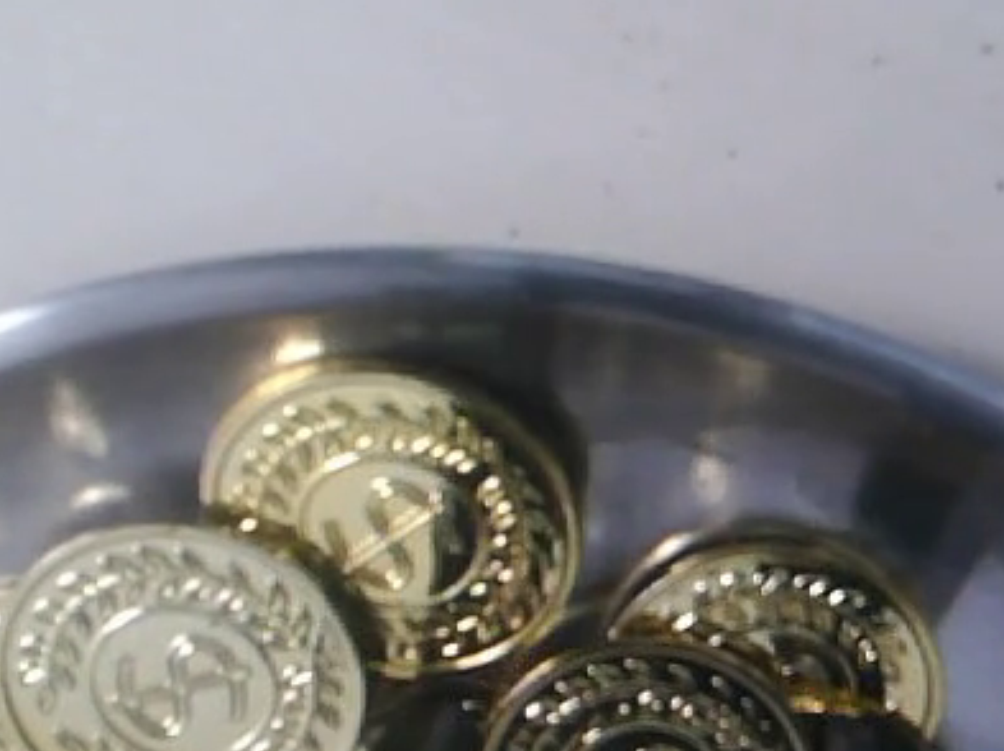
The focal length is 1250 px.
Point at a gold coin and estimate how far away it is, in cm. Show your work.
Location: (404, 473)
Edges: (276, 378), (540, 634)
Size in pixels = √((540 − 276)² + (634 − 378)²) = 368 px
Real size ≈ 3.4 cm
Depth = focal length × real size ÷ size in pixels = 1250 × 3.4 ÷ 368 = 11.5 cm
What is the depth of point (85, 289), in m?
0.101
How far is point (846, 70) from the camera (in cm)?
10.6
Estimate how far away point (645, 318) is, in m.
0.102
